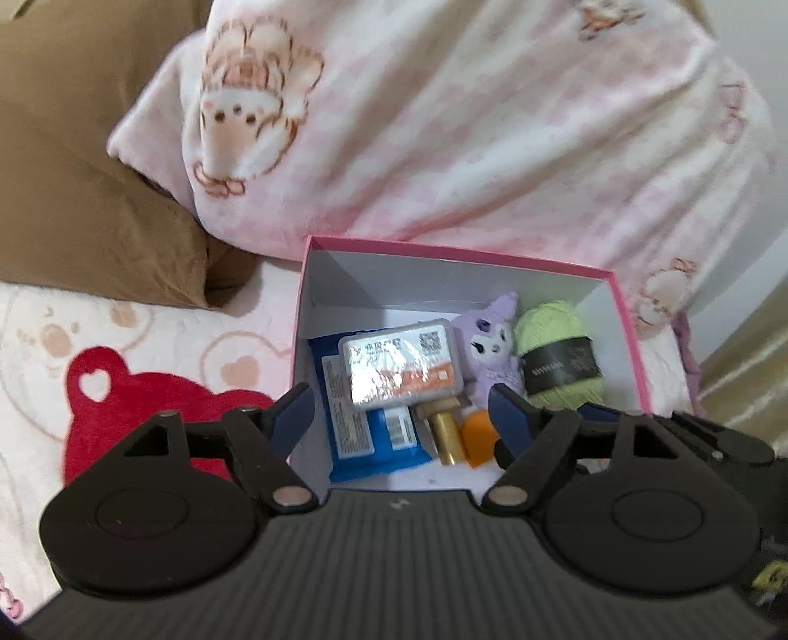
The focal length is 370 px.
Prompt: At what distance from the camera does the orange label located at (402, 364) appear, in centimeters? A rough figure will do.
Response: 27 cm

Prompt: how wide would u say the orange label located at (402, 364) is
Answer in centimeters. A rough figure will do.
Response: 6 cm

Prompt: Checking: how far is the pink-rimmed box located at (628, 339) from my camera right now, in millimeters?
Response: 286 mm

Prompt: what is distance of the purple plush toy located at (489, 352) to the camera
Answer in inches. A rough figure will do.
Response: 12 in

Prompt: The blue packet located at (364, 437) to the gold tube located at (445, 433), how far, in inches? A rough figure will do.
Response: 3 in

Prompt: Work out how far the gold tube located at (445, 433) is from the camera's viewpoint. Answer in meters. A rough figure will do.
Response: 0.29 m

